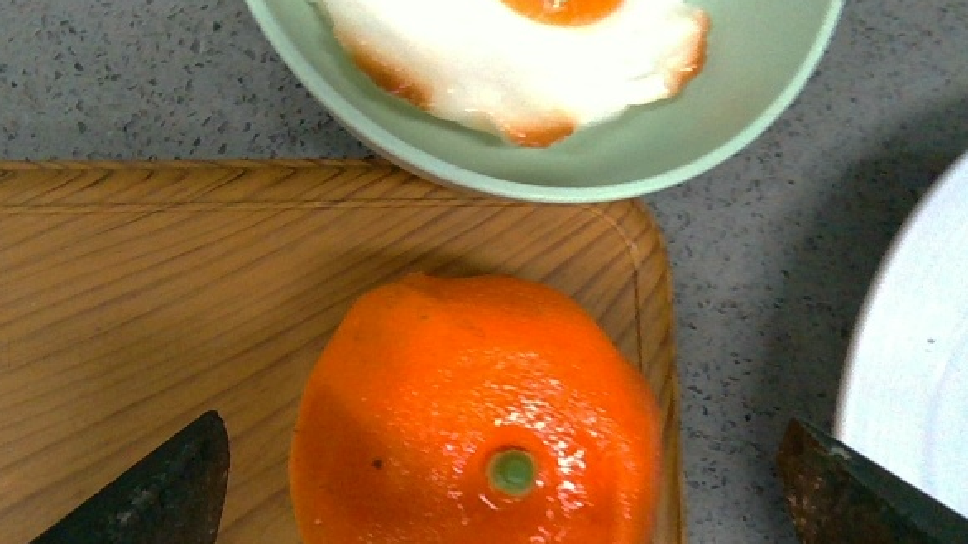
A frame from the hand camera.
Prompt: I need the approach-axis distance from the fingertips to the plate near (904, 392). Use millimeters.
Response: 55 millimeters more.

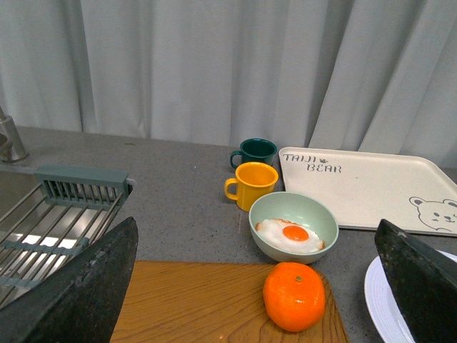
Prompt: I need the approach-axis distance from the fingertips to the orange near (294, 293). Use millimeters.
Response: 129 millimeters more.

